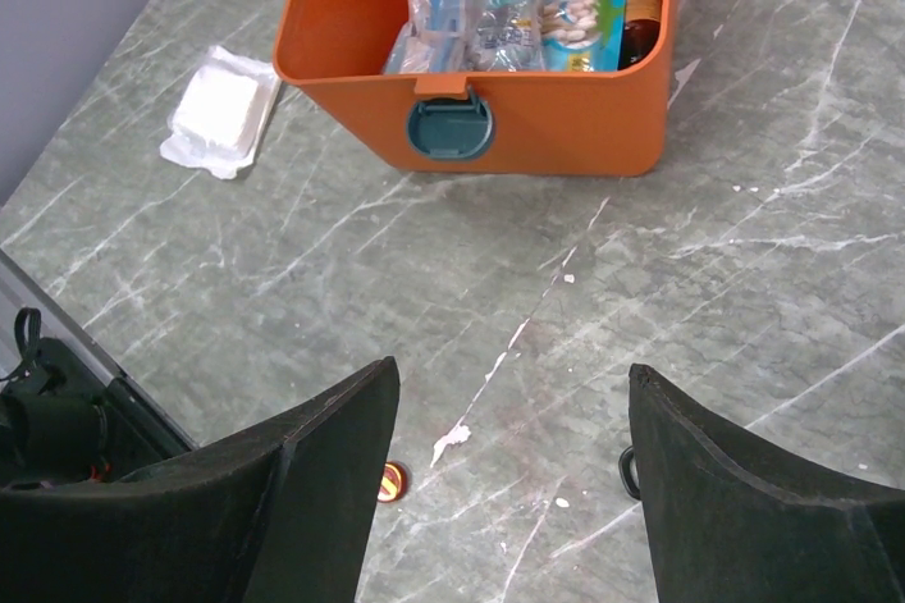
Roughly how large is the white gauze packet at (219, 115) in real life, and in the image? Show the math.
Real size ~ 10.3 cm
Edge pixels: (201, 167), (241, 56)
Size in pixels = sqrt((241 - 201)**2 + (167 - 56)**2) = 118 px
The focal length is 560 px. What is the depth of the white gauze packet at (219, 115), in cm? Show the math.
Depth = focal length * real size / size in pixels = 560 * 10.3 / 118 = 48.9 cm
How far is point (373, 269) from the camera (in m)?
0.411
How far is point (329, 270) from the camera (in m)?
0.420
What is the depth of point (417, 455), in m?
0.372
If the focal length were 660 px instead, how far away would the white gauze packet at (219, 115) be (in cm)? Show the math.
Depth = focal length * real size / size in pixels = 660 * 10.3 / 118 = 57.6 cm
